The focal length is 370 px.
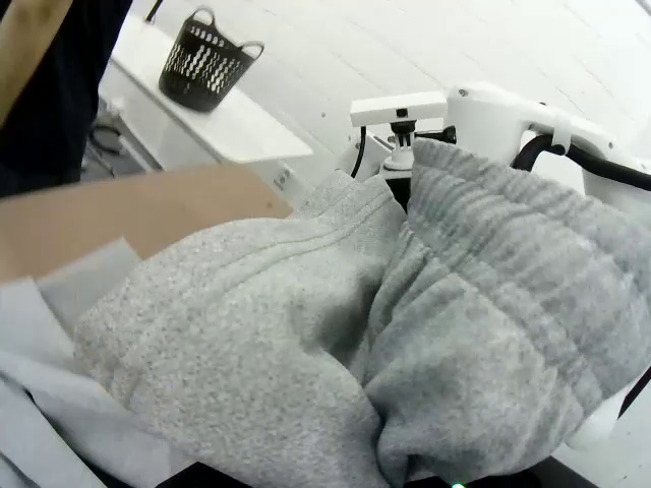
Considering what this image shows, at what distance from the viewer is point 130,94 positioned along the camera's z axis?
1992 millimetres

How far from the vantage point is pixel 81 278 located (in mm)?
334

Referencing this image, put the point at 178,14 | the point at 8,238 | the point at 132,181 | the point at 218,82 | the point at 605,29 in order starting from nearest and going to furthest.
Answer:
the point at 8,238 → the point at 132,181 → the point at 218,82 → the point at 605,29 → the point at 178,14

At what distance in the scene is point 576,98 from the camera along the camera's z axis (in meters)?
1.395

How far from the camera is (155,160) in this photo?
2.044m

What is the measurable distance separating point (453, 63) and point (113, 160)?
185.7 centimetres

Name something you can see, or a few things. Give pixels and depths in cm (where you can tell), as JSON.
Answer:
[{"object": "pants", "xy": [305, 345]}, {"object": "black basket", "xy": [210, 59], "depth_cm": 80.7}]

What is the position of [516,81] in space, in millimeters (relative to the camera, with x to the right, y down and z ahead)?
(915, -800, 1468)

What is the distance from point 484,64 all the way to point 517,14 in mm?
344

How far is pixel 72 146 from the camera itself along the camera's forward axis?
0.503m

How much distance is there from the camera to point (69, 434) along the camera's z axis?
219mm

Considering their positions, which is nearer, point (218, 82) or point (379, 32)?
point (218, 82)

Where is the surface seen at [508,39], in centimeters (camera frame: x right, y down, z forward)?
(88.3, -101.3, 141.6)

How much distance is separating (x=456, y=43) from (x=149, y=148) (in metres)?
1.845

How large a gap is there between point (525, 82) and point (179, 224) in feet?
5.543

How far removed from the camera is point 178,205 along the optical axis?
542 mm

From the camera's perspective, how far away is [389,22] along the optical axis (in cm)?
152.7

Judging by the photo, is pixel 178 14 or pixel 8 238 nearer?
pixel 8 238
